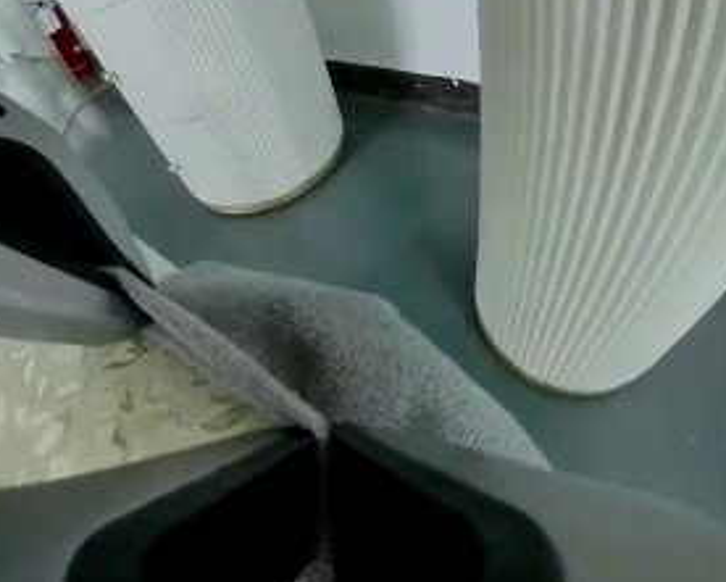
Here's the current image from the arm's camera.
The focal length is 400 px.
Query: Is the point at column 93, row 356 further back in the scene than the point at column 145, row 470?
Result: yes
Query: I want the one farther from the camera, the point at column 485, row 217 or the point at column 203, row 214. Reply in plain English.
Result: That's the point at column 203, row 214.
Query: Does the camera see the point at column 132, row 427 from a shorter distance than the point at column 206, row 485?
Result: no
Query: what is distance of the point at column 56, row 446 to the camera
Reply in plain English.
Result: Maybe 13.5 cm.
Query: what's the real distance the point at column 203, row 214 to the point at column 132, row 427
Reply in plain English.
Result: Approximately 80.9 cm.
